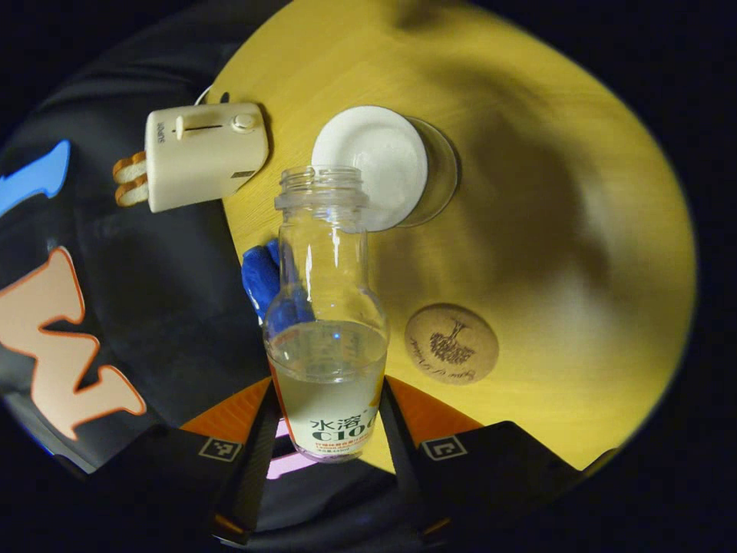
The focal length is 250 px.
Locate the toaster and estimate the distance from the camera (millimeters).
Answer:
(201, 153), 195 millimeters

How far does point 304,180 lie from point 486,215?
4.88 inches

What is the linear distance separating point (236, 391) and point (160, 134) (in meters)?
0.530

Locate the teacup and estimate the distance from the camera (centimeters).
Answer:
[376,164], 15.5 centimeters

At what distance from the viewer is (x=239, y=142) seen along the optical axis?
222 millimetres

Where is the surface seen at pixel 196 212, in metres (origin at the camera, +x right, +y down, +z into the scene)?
(-0.344, -0.153, 0.395)

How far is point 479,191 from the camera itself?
0.479ft

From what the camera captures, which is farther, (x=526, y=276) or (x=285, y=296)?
(x=526, y=276)

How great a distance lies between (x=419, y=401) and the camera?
0.339ft

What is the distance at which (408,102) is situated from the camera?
146mm

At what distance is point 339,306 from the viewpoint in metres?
0.090

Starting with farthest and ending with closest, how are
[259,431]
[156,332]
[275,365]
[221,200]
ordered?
[221,200], [156,332], [275,365], [259,431]

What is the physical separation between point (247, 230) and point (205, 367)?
31.2cm

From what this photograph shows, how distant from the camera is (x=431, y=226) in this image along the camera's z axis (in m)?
0.177

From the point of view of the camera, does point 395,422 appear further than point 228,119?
No

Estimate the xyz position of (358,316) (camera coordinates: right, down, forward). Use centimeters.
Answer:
(-0.3, 1.8, 9.4)

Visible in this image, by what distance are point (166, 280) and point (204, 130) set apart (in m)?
0.309

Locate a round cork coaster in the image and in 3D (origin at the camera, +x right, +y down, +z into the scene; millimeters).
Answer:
[451,343], at (72, 63, 193)

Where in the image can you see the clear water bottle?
(327, 308)

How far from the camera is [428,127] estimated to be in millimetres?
139

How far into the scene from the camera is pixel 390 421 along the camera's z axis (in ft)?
0.315
